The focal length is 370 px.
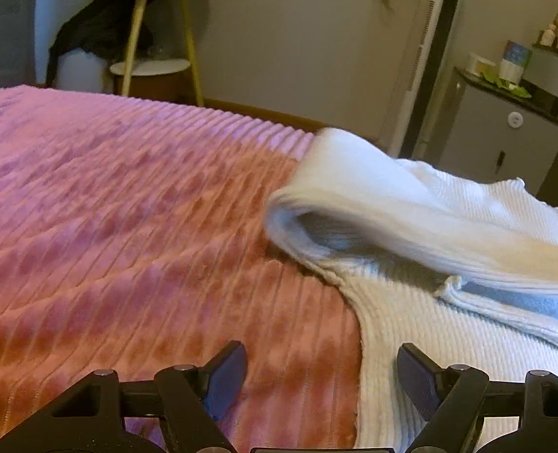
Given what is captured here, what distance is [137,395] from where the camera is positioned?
0.280 feet

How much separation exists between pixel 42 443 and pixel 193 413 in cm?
3.7

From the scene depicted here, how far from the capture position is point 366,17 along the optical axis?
138.0cm

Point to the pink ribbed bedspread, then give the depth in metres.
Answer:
(100, 242), 0.216 metres

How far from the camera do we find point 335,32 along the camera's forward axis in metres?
1.458

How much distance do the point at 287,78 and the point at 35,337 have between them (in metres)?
1.679

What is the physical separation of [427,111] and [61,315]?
4.544 feet

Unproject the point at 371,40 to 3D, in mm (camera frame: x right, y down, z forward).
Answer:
(383, -833, 1432)

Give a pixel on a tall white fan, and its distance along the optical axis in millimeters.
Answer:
[427, 47], 1126 millimeters

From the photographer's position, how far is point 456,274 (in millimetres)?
171

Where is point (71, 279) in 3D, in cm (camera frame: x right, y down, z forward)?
(-12.2, 2.8, 18.6)

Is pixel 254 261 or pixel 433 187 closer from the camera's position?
pixel 254 261

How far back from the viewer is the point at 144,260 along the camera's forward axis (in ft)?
0.664

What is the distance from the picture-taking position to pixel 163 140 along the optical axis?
33.9cm

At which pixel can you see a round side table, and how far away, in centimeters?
(158, 67), 151.4 centimeters

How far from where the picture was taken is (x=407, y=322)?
0.166 m

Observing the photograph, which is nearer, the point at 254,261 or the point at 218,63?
the point at 254,261

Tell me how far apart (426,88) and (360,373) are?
4.307 ft

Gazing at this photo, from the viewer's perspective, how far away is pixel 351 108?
5.338 feet

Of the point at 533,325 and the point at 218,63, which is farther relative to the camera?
the point at 218,63
